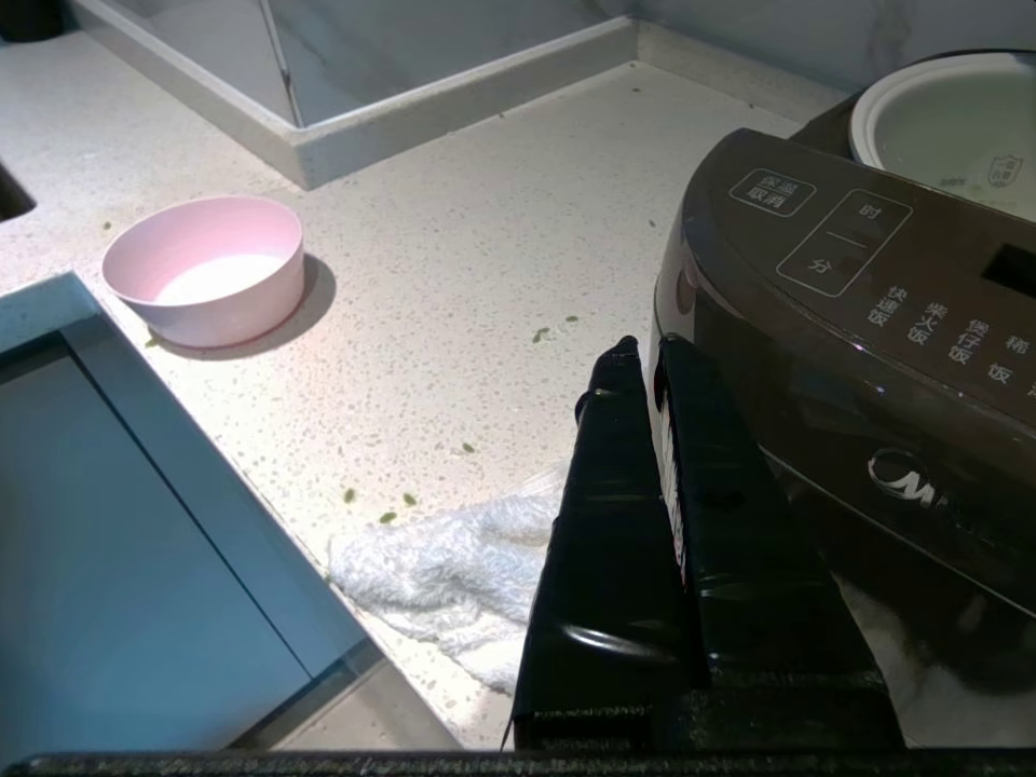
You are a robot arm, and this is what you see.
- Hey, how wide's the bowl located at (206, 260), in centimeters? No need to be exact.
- Looks like 12 cm.
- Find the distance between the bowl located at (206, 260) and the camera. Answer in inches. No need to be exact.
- Roughly 19 in.
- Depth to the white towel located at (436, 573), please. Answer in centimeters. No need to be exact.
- Approximately 30 cm.
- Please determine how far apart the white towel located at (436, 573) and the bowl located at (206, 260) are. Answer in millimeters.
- Somewhere around 326 mm.
